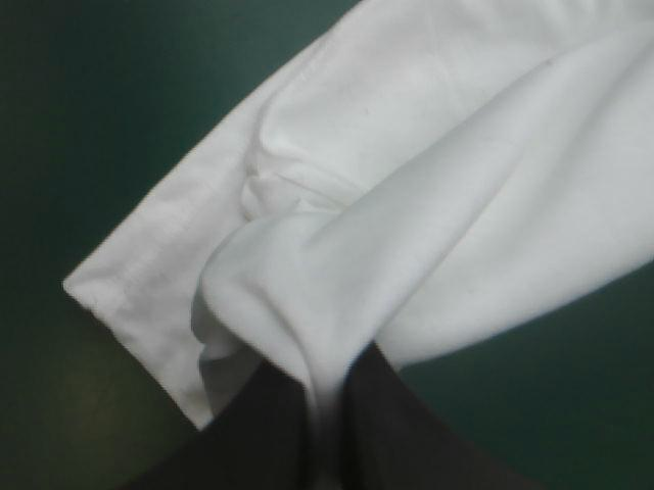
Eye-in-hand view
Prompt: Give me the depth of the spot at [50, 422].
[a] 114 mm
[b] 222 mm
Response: b

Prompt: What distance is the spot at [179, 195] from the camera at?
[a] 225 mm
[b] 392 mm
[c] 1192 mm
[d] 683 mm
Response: a

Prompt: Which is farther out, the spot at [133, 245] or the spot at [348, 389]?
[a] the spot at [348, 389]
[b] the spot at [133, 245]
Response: b

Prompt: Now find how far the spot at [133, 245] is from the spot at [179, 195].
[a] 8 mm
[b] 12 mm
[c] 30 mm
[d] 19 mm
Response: c

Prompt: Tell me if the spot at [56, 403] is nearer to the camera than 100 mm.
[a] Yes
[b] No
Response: b

